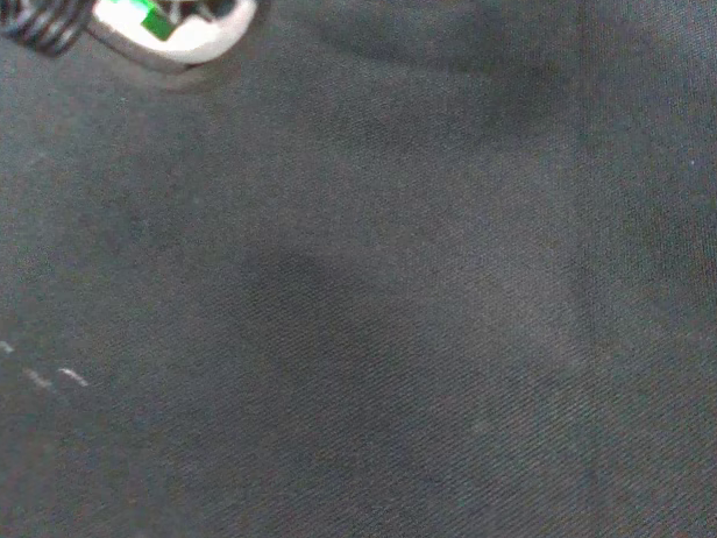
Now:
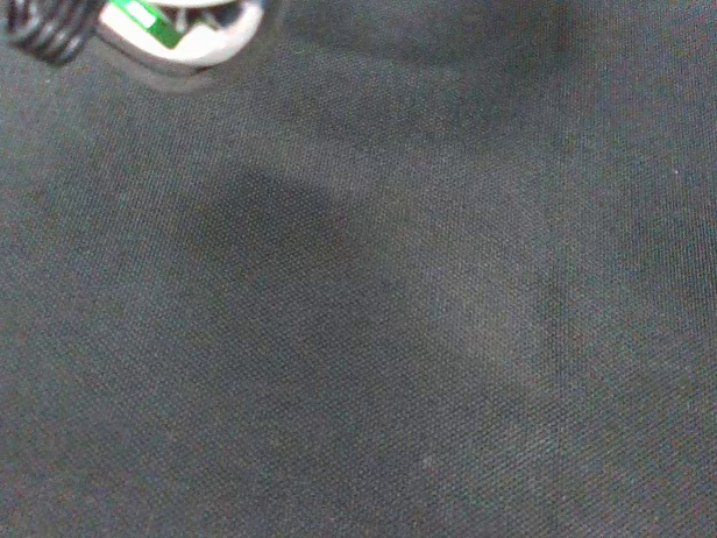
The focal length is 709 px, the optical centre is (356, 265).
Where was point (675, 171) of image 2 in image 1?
[692, 162]
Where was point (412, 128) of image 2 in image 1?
[450, 130]
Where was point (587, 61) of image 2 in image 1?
[607, 63]
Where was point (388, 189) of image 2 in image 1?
[431, 186]
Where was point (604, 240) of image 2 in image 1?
[630, 226]
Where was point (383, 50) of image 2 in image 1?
[420, 60]
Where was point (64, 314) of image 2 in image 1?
[152, 305]
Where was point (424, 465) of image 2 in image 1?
[476, 429]
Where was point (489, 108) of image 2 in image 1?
[519, 110]
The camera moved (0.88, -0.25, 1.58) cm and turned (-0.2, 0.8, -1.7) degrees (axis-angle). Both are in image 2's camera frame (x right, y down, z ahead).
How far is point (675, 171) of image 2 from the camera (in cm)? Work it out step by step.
Same point in image 1: (692, 162)
Lens distortion: small
With the camera's turn undone = (692, 162) rotated by (0.2, -0.8, 1.7) degrees = (683, 170)
Parallax in x = 683 - 675 = 8 px, too small to triangulate
Depth: about 15.3 cm
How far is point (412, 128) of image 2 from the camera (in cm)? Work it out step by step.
Same point in image 1: (450, 130)
Lens distortion: small
With the camera's turn undone = (450, 130) rotated by (0.2, -0.8, 1.7) degrees = (444, 130)
Parallax in x = 444 - 412 = 32 px
Pixels from centre = 444 - 356 = 88 px
Depth = (focal length * move right - pixels from centre * move ahead) / parallax = (709 * 0.88 - 88 * 1.58) / 32 = (623.92 - 139.04) / 32 = 484.88 / 32 = 15.2 cm
